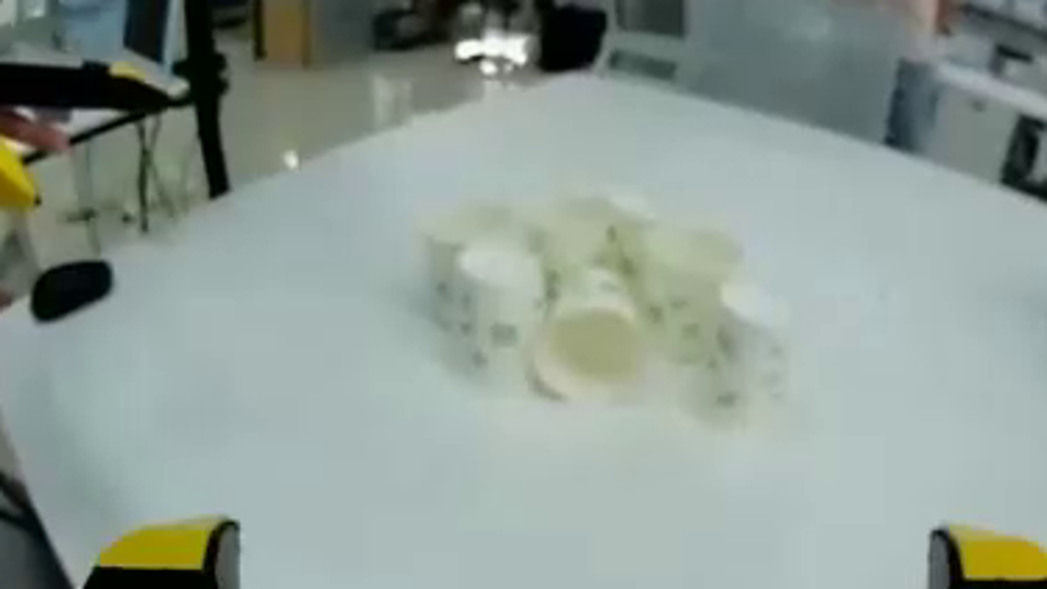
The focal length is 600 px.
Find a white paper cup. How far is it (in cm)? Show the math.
Position in the image: (688, 263)
Endpoints: (662, 343), (699, 228)
Size in the image = √((699 - 662)² + (343 - 228)²) = 121 px
Physical size ≈ 8.7 cm
Depth = focal length · physical size / size in the image = 600 · 8.7 / 121 = 43.1 cm
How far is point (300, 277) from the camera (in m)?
0.493
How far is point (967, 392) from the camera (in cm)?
41.0
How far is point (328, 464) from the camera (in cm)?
32.0
